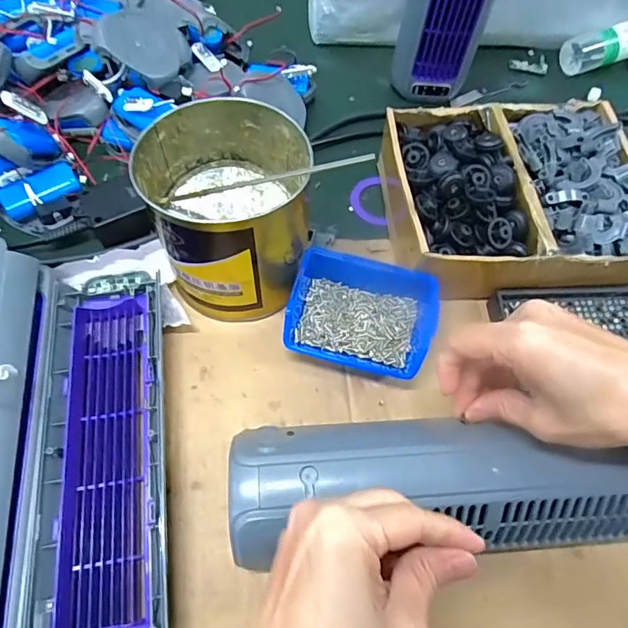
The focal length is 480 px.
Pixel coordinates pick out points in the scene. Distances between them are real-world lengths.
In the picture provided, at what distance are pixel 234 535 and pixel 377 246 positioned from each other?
0.275 meters

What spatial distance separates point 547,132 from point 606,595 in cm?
36.2

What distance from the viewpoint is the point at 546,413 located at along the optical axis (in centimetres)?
25.7

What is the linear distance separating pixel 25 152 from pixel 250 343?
0.846ft

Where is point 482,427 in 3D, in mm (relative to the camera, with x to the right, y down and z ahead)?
(110, 74, 310)

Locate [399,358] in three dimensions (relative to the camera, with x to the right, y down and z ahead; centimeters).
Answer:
(6.8, 3.5, 37.9)

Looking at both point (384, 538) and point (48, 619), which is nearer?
point (384, 538)

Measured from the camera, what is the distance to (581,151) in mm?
405

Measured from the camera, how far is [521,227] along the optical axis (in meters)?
0.385

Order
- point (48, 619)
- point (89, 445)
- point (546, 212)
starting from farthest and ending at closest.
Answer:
1. point (546, 212)
2. point (89, 445)
3. point (48, 619)

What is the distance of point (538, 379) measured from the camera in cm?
24.7

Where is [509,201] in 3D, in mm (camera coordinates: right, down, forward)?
(163, -94, 397)

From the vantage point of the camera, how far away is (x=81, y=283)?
40.8cm

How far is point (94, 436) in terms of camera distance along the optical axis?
0.345 metres

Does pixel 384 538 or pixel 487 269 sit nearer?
pixel 384 538

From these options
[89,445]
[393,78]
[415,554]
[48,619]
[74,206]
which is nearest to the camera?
[415,554]

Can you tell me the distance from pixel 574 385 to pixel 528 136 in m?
0.277

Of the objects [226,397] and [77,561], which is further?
[226,397]

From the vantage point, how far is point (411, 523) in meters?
0.211

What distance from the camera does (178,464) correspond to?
34.8cm

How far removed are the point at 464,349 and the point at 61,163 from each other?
0.404m

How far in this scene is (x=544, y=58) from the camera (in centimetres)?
57.1

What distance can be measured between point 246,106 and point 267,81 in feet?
0.431
